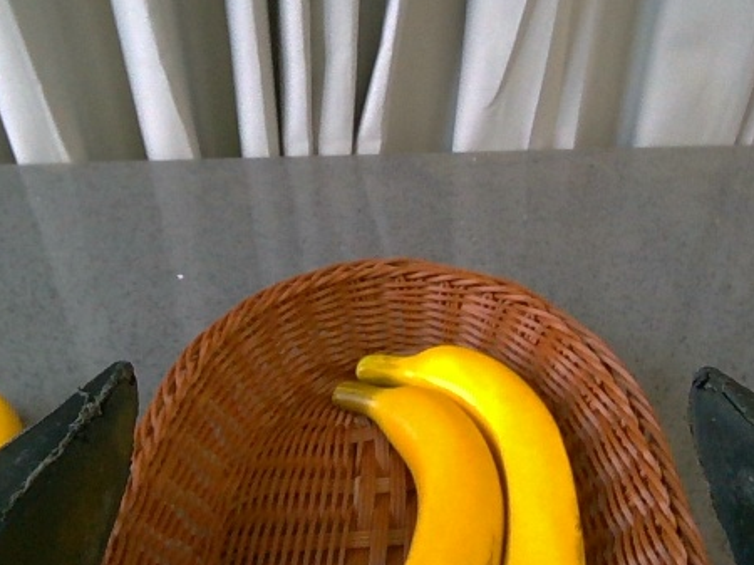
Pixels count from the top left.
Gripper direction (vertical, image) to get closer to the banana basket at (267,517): down.
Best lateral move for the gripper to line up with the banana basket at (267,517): left.
